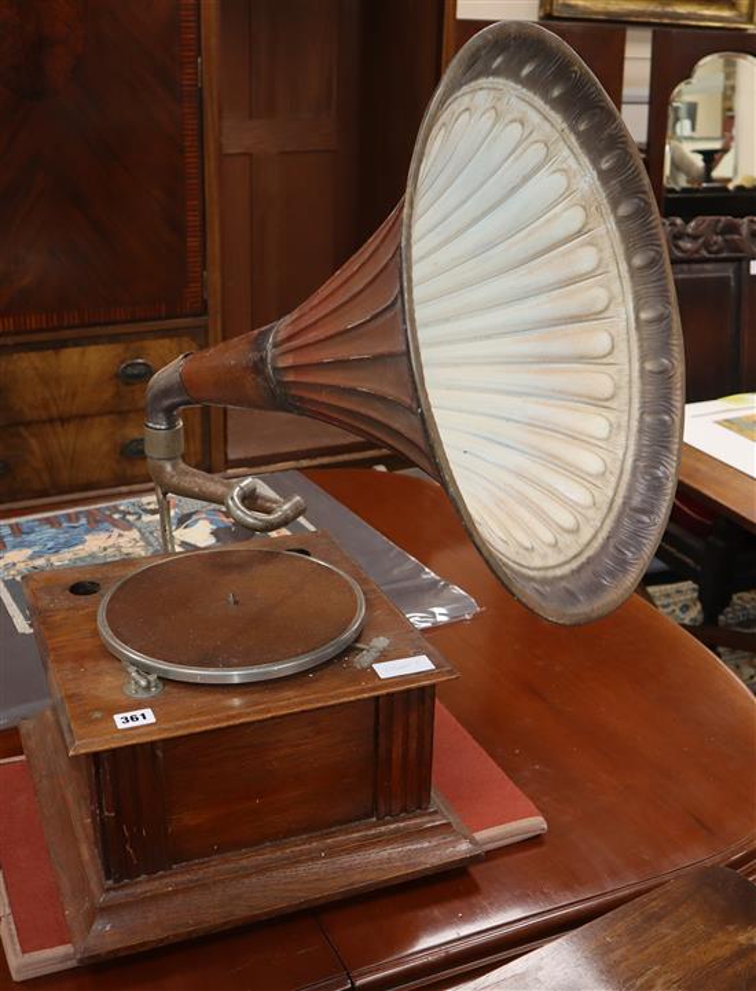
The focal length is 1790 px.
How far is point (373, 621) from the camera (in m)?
1.662
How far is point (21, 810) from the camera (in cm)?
167.5
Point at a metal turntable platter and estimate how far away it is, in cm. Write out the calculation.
Position in the image: (232, 615)
Endpoints: (98, 623), (364, 609)
Apparent size = √((364 − 98)² + (623 − 609)²) = 266 px
True size ≈ 24.2 cm
Depth = focal length × true size ÷ apparent size = 1790 × 24.2 ÷ 266 = 162.8 cm
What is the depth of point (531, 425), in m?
1.757
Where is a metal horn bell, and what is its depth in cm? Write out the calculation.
Position in the image: (492, 333)
Endpoints: (492, 568), (546, 32)
Apparent size = √((546 − 492)² + (568 − 32)²) = 539 px
True size ≈ 50.4 cm
Depth = focal length × true size ÷ apparent size = 1790 × 50.4 ÷ 539 = 167.4 cm
